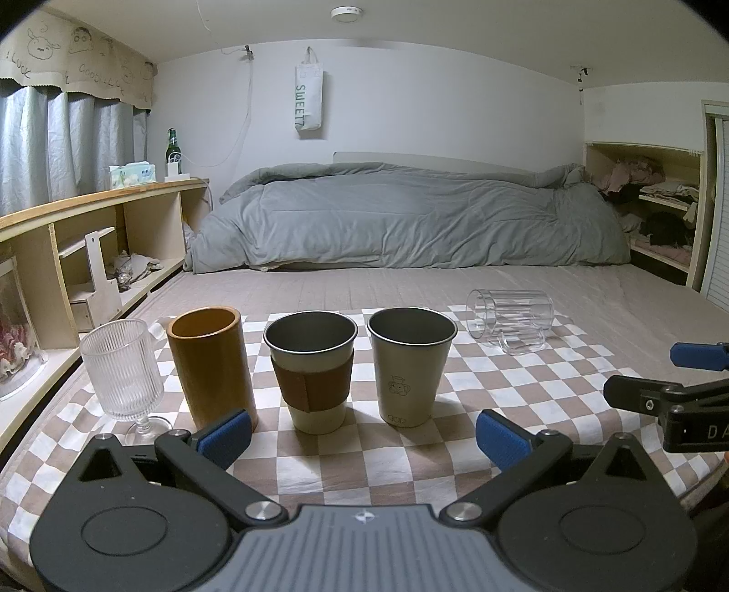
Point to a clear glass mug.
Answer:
[510, 324]

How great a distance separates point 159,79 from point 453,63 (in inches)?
54.42

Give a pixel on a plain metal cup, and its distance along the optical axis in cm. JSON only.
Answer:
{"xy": [410, 364], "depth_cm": 29.5}

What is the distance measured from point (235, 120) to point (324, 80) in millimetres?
424

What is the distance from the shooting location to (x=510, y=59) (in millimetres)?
1144

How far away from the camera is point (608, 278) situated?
1.07 m

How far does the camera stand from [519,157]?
1.43 metres

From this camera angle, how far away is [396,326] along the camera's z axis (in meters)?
0.35

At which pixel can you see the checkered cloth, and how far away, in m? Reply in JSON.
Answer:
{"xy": [524, 387], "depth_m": 0.394}

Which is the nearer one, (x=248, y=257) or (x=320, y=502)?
(x=320, y=502)

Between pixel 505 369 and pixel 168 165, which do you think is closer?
pixel 505 369

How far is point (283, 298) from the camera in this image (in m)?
0.88

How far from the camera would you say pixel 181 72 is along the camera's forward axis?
1.05 meters

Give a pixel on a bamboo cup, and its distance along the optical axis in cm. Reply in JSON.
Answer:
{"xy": [212, 364], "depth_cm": 27.1}

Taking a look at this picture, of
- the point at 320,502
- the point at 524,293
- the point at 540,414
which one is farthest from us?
the point at 524,293

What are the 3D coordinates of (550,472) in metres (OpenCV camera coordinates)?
(0.049, 0.037, 0.074)

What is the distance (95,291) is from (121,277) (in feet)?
0.79

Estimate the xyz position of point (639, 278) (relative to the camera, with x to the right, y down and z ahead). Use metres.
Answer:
(1.202, -0.237, 1.111)

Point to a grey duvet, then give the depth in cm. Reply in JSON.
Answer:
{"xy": [401, 219], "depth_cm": 115.5}

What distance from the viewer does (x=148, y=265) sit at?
915 millimetres

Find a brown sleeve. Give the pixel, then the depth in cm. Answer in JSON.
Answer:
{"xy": [322, 390], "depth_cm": 29.5}

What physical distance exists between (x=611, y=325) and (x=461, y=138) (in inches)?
44.03

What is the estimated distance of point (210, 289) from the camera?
2.933 ft
